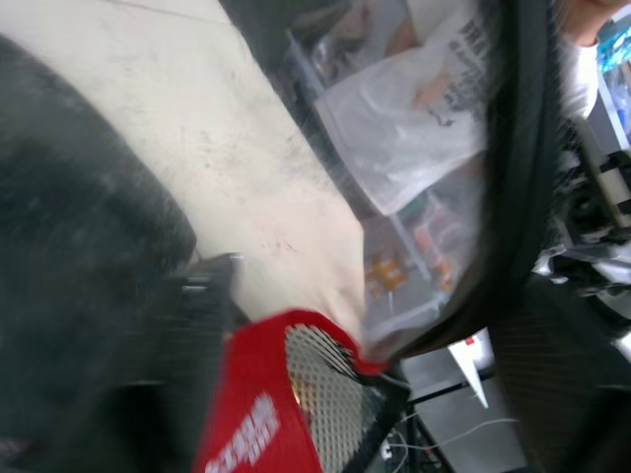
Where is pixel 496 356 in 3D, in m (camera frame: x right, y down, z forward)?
(0.039, 0.026, 0.084)

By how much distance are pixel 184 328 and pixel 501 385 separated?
0.07 m

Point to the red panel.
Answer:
(245, 424)

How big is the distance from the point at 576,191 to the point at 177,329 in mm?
202

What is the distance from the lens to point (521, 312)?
0.251ft

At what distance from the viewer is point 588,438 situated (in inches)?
2.48

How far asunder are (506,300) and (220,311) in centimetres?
5.9

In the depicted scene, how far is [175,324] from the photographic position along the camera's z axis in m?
0.07

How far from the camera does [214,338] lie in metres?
0.07

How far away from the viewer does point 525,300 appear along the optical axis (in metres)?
0.08

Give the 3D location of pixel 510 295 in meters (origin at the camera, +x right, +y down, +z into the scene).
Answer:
(0.040, 0.012, 0.081)

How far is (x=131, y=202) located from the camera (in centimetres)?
21.2

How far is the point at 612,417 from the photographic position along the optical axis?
6.0cm

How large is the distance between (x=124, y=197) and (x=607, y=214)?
0.25 meters

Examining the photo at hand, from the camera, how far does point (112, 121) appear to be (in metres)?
0.24
